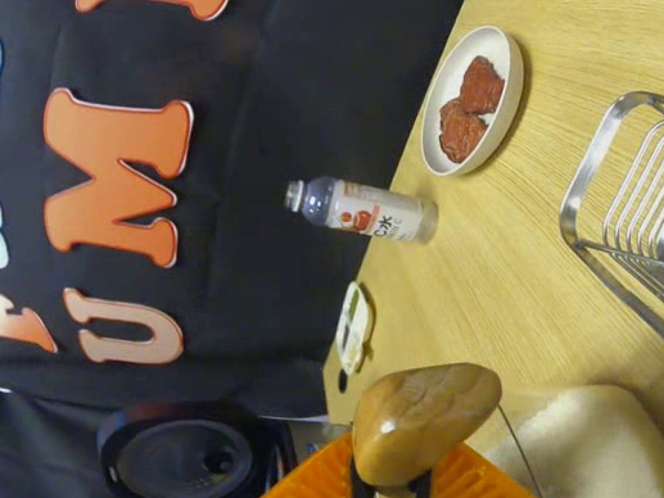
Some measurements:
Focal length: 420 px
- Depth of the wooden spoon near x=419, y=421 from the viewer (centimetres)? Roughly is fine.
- 9 cm
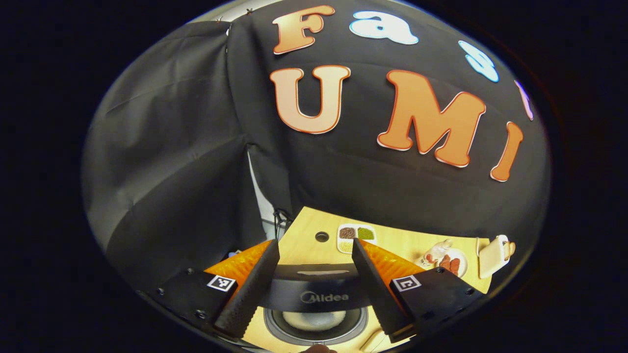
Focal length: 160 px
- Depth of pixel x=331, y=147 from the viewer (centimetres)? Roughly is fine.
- 61 cm
